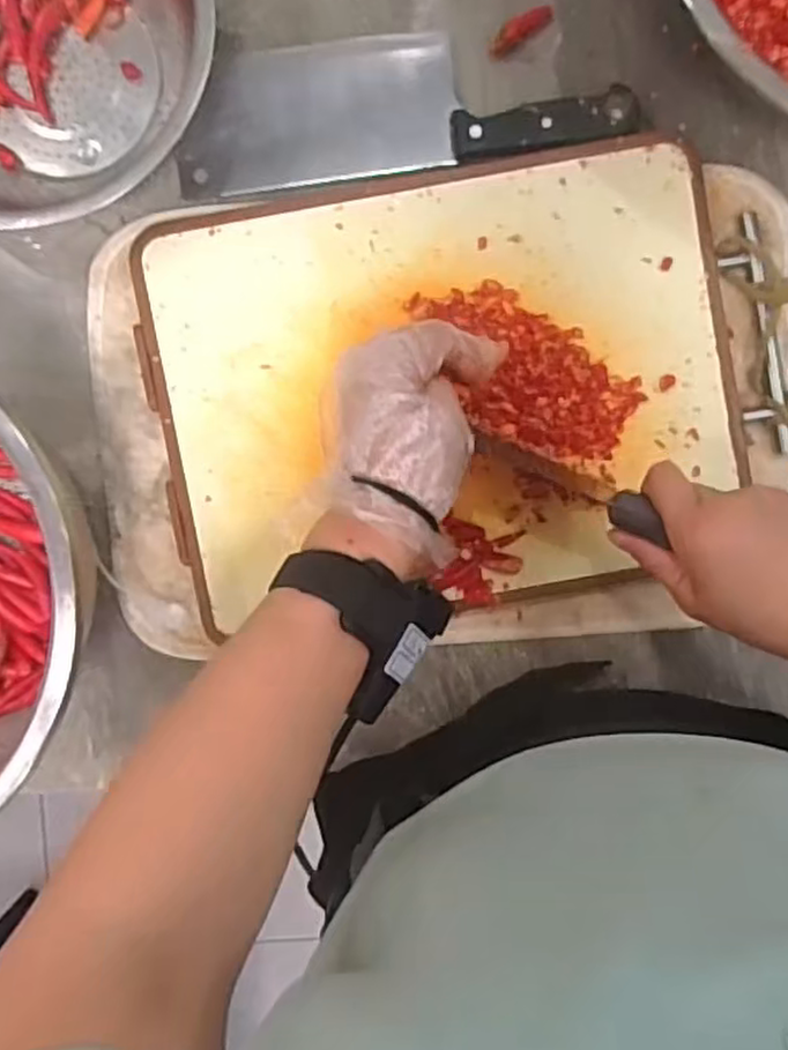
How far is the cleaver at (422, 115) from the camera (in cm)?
47.6
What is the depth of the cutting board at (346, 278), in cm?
47.3
